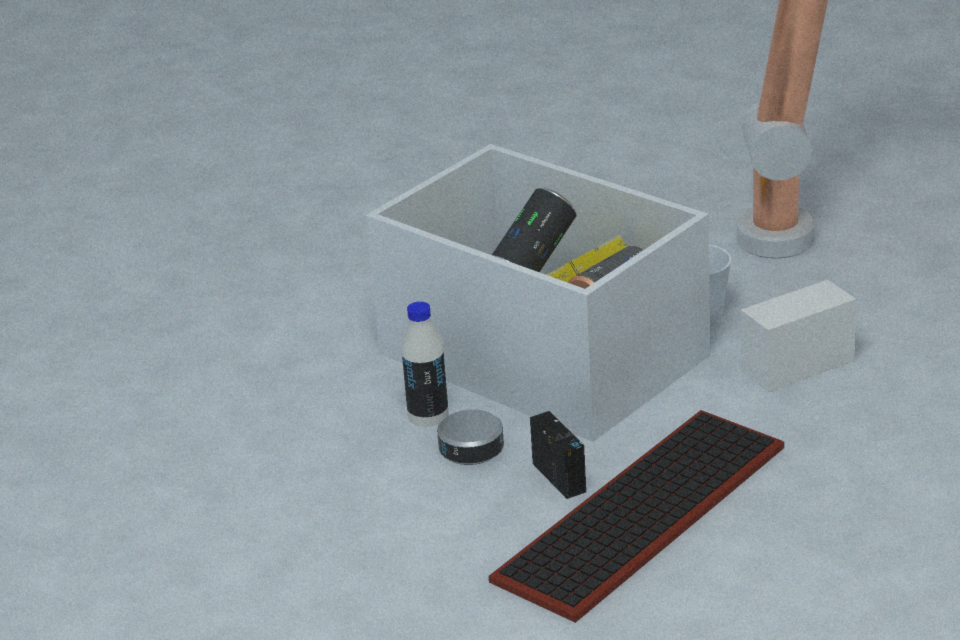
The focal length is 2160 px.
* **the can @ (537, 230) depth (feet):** 9
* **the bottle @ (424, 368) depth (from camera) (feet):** 9
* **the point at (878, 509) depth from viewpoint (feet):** 9
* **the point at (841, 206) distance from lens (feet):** 11
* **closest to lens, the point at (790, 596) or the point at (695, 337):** point at (790, 596)
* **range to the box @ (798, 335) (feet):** 9
